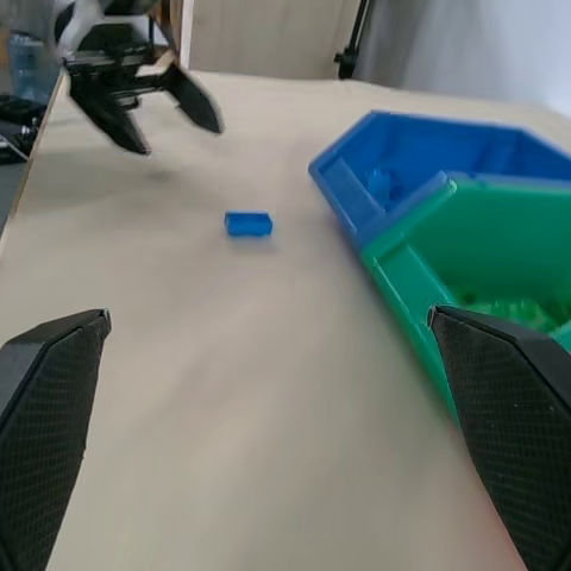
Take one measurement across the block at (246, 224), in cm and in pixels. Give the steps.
Real size ≈ 3.2 cm
Opposite edges: (225, 224), (273, 224)
Apparent size = 273 − 225 = 48 px
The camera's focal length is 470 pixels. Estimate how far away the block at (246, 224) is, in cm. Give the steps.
Depth = focal length × real size / apparent size = 470 × 3.2 / 48 = 31.3 cm
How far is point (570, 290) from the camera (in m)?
0.296
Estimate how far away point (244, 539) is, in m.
0.160
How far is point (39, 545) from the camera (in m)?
0.067
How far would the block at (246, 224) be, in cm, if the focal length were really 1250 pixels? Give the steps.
Depth = focal length × real size / apparent size = 1250 × 3.2 / 48 = 83.3 cm
